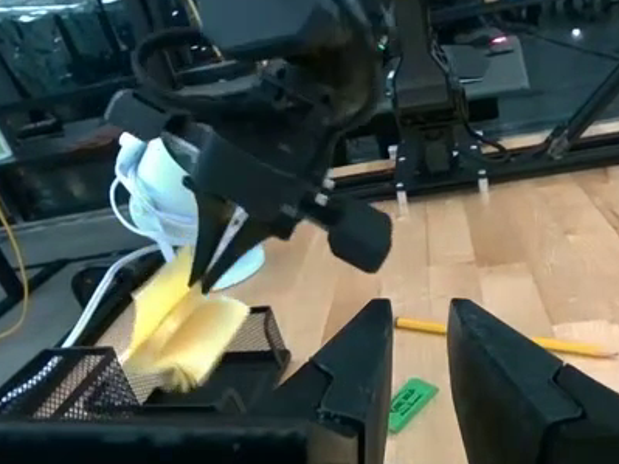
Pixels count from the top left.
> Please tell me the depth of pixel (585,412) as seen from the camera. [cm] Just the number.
5.6
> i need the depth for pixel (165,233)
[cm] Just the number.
54.8
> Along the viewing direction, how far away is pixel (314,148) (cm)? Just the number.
26.9
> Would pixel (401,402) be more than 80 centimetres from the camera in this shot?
no
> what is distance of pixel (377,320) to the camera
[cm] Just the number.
9.1
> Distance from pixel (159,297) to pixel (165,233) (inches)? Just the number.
8.2
